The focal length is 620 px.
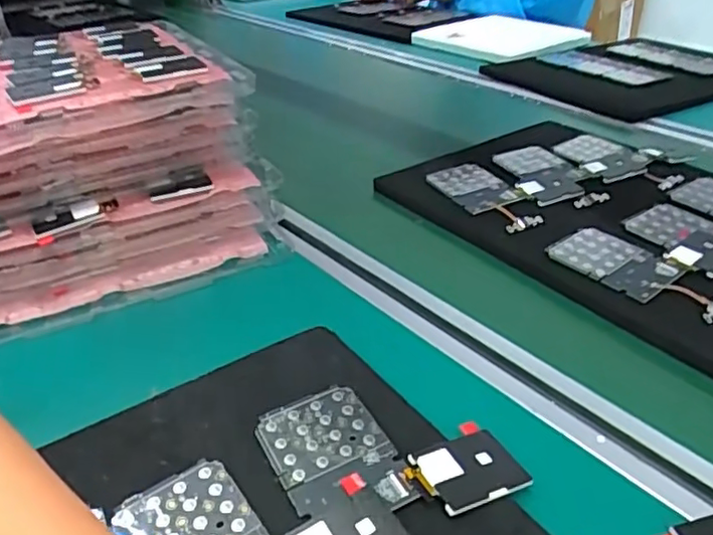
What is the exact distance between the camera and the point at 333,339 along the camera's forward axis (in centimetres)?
37.8

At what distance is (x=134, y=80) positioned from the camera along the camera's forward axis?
0.43 m

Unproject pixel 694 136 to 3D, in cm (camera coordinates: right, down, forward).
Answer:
(37.3, -14.5, 70.5)

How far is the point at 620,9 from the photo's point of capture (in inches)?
95.62

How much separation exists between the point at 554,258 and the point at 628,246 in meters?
0.06

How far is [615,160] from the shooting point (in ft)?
2.00

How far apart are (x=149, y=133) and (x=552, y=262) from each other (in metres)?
0.31

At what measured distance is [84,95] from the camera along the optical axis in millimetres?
402

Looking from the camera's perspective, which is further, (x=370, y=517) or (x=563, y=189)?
(x=563, y=189)

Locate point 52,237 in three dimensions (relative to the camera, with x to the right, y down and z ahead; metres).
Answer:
(-0.206, -0.020, 0.407)

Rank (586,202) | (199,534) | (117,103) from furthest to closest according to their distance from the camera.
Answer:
(586,202), (117,103), (199,534)

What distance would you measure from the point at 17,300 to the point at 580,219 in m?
0.43

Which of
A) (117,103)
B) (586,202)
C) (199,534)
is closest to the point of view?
(199,534)

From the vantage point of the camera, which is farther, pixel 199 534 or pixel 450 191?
pixel 450 191

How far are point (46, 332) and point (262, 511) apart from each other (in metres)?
0.22

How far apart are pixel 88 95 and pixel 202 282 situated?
0.490 feet

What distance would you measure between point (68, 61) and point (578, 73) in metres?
0.72

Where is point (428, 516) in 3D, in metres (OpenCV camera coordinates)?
(0.032, 0.110, 0.274)

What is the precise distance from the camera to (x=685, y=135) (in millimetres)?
712

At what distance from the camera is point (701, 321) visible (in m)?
0.40

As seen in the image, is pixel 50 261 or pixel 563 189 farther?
pixel 563 189

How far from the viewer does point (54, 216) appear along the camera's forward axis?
0.41m

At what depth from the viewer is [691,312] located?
1.340 ft
